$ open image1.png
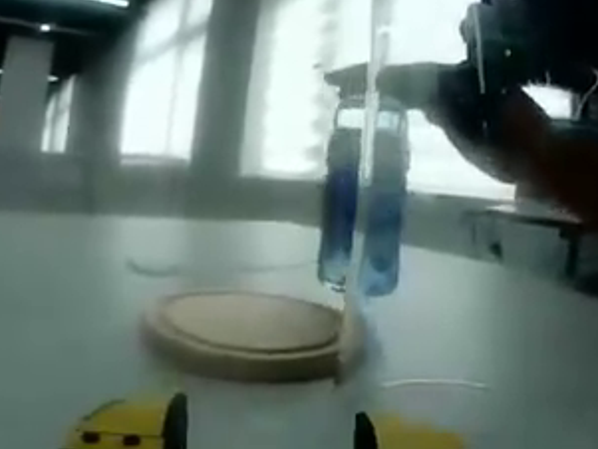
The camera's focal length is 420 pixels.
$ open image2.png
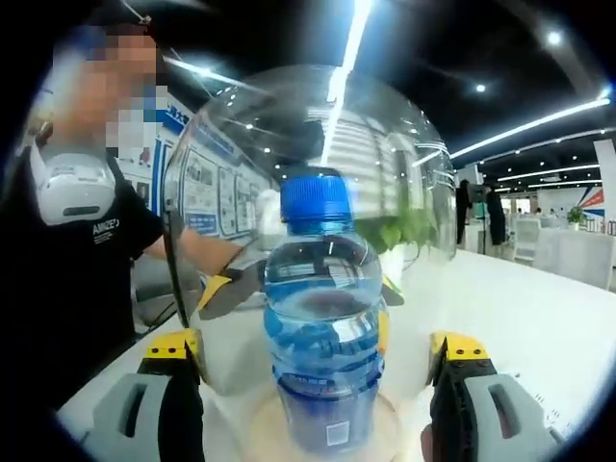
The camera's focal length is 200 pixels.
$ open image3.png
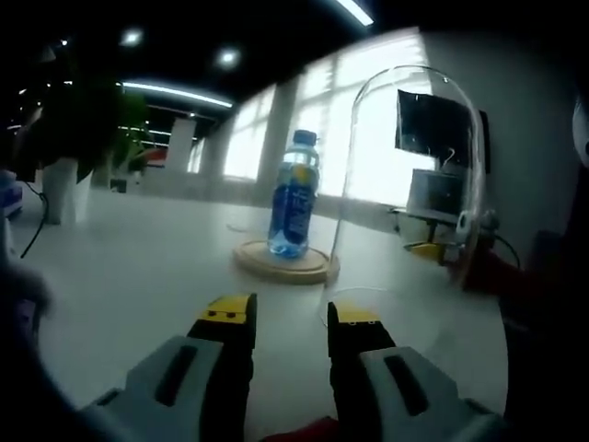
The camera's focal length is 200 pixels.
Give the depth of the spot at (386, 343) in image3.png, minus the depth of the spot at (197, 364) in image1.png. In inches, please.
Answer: -7.8 inches
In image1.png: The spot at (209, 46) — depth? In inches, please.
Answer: About 112.6 inches
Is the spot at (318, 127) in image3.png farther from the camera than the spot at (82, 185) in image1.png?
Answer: Yes
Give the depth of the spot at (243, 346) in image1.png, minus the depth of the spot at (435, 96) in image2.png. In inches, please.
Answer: -73.1 inches
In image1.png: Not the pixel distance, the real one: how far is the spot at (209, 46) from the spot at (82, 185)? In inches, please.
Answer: About 84.9 inches
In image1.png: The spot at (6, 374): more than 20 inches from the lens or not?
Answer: No
